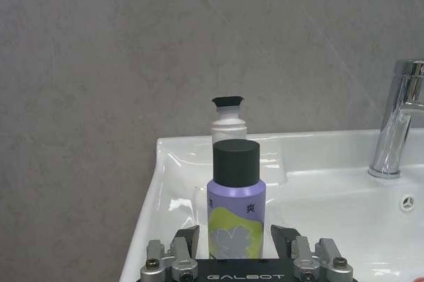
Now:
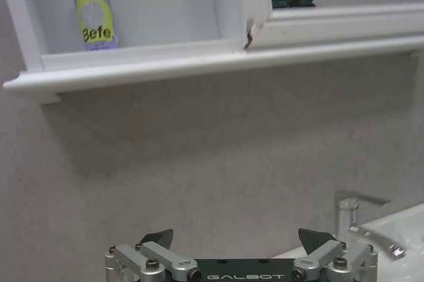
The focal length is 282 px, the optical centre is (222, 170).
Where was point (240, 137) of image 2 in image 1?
out of view
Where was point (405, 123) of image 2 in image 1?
out of view
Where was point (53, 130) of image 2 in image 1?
out of view
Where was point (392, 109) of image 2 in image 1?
out of view
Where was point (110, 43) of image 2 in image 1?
out of view
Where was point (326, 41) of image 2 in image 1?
out of view
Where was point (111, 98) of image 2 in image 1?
out of view
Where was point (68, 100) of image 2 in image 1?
out of view
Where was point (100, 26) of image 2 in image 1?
out of view
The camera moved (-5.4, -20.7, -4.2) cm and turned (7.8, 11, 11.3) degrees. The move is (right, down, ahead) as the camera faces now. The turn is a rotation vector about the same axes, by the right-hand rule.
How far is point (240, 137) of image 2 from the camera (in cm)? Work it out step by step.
In image 1: out of view, so can't triangulate
Depth by eye ≈ 55.3 cm
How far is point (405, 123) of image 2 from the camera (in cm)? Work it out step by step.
In image 1: out of view, so can't triangulate
Depth by eye ≈ 69.8 cm
